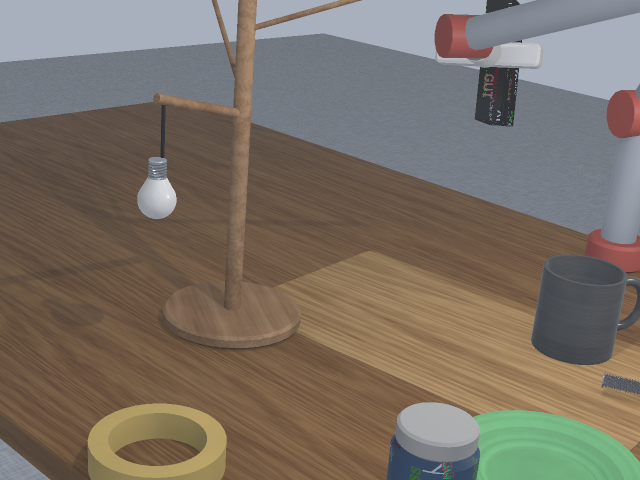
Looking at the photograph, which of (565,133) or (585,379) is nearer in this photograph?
(585,379)

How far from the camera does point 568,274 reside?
1.059 m

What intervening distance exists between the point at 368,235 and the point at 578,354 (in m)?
0.386

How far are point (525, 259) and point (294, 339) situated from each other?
15.54 inches

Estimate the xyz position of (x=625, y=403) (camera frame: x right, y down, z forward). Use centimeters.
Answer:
(28.5, 15.2, 94.0)

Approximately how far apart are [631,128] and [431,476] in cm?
66.8

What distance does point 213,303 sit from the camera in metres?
1.044

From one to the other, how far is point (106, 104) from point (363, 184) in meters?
3.430

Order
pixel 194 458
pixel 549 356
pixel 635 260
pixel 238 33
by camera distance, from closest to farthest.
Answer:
pixel 194 458, pixel 238 33, pixel 549 356, pixel 635 260

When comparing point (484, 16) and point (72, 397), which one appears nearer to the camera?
point (72, 397)

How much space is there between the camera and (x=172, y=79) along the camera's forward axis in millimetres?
5354

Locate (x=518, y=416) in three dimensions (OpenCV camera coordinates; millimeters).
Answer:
(170, 151, 865)

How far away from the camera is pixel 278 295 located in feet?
3.528

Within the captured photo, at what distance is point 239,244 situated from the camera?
3.304ft

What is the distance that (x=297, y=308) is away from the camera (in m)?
1.048

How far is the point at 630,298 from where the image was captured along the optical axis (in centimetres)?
118.3

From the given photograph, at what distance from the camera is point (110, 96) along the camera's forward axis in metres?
4.889
